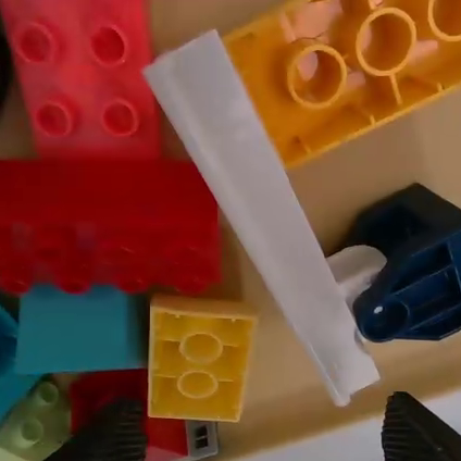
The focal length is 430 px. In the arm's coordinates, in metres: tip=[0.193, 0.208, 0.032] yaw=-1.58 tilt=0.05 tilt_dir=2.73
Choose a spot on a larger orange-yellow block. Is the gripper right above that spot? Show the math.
Larger orange-yellow block: at (375, 70)
Going straight down, the gripper lands at: (267, 323)
Gap right in the picture: about 0.025 m
Gap up in the picture: about 0.068 m
Picture right, in the arm's axes = (cos(yaw), sin(yaw)) = (cos(-1.58), sin(-1.58)) = (-0.009, -1.000)
Picture up, in the arm's axes = (-sin(yaw), cos(yaw)) = (1.000, -0.009)
Move = gap right * picture right + gap up * picture up = 0.025 * (-0.009, -1.000) + 0.068 * (1.000, -0.009) = (0.068, -0.026) m
New position = tip + move = (0.193, 0.208) + (0.068, -0.026) = (0.261, 0.182) m
Distance to move = sqrt(0.068^2 + (-0.026)^2) = 0.073 m
Lined up (within 0.02 m)? 0.073 >= 0.02, so no
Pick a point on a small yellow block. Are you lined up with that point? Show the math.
Small yellow block: at (200, 359)
Going straight down, the gripper lands at: (267, 323)
Gap right in the picture: about -0.020 m
Gap up in the picture: about -0.012 m
Picture right, in the arm's axes = (cos(yaw), sin(yaw)) = (cos(-1.58), sin(-1.58)) = (-0.009, -1.000)
Picture up, in the arm's axes = (-sin(yaw), cos(yaw)) = (1.000, -0.009)
Move = gap right * picture right + gap up * picture up = -0.020 * (-0.009, -1.000) + (-0.012) * (1.000, -0.009) = (-0.012, 0.020) m
New position = tip + move = (0.193, 0.208) + (-0.012, 0.020) = (0.181, 0.228) m
Distance to move = sqrt((-0.012)^2 + 0.020^2) = 0.023 m
Lined up (within 0.02 m)? 0.023 >= 0.02, so no
